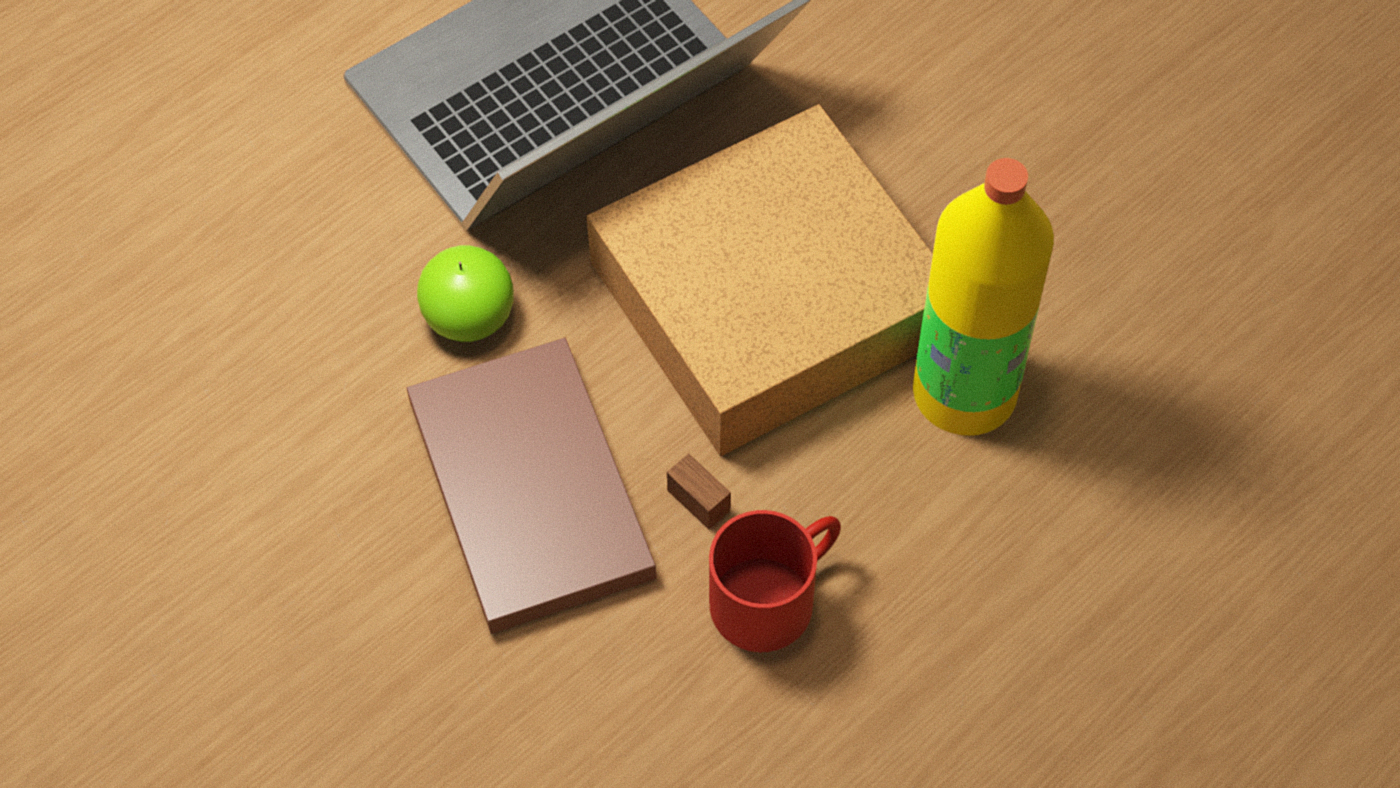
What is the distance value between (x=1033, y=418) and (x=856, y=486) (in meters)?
0.16

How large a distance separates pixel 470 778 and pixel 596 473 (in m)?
0.27

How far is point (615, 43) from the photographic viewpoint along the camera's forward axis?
6.750ft

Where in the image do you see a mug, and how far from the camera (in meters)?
(765,575), 1.801 meters

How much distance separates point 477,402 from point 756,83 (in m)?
0.42

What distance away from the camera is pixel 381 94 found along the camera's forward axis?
6.664 ft

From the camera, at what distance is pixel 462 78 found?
2.04 metres

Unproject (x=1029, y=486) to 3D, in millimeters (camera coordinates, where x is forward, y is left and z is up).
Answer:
(1844, -270, -76)

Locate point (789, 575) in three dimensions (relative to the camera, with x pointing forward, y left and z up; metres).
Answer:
(1.801, -0.072, -0.145)

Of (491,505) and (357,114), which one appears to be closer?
(491,505)

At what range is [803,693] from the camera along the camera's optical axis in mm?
1755

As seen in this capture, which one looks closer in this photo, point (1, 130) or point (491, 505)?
point (491, 505)

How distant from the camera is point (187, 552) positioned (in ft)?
5.96

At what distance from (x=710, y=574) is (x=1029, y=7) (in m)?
0.69

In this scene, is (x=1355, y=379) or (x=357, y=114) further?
(x=357, y=114)

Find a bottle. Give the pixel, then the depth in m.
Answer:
(982, 303), 1.690 m

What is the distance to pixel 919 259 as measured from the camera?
6.120ft

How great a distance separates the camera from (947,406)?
1835 mm

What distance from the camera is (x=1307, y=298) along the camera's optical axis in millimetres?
1932
